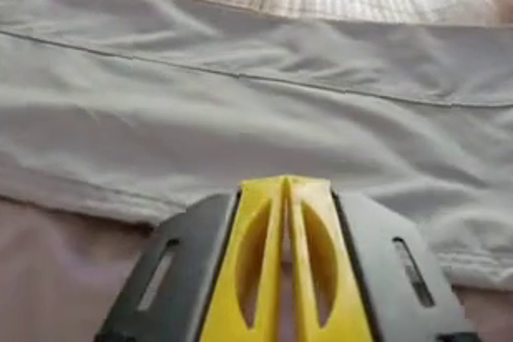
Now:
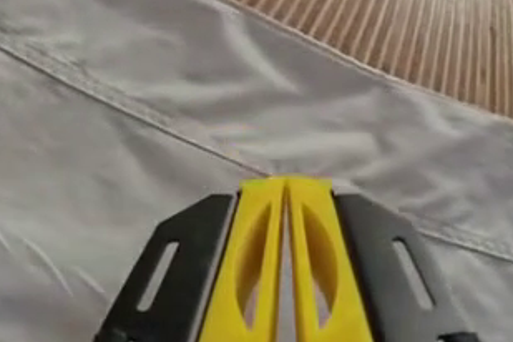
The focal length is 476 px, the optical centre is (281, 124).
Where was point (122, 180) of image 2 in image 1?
[107, 86]
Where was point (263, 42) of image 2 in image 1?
[187, 9]
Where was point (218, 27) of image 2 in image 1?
[155, 7]
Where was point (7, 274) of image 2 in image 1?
[28, 143]
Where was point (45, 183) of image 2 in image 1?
[50, 93]
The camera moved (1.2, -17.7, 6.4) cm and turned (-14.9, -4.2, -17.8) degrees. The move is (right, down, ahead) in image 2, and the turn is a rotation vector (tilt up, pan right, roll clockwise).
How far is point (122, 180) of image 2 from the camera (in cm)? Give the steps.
Match in image 1: (107, 86)
Lens distortion: too large to triangulate
Depth ≈ 25.6 cm
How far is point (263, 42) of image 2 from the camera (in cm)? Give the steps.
Match in image 1: (187, 9)
Lens distortion: small
Without the rotation = (187, 9) rotated by (14.9, 4.2, 17.8) degrees = (278, -152)
Parallax in y = -152 − 42 = -194 px
Pixels from centre = -152 − 124 = -276 px
Depth = (focal length × move down − pixels from centre × move ahead) ÷ parallax = (476 × (-17.7) − (-276) × 6.4) ÷ (-194) = (-8425.2 − (-1766.4)) ÷ (-194) = -6658.8 ÷ (-194) = 34.3 cm
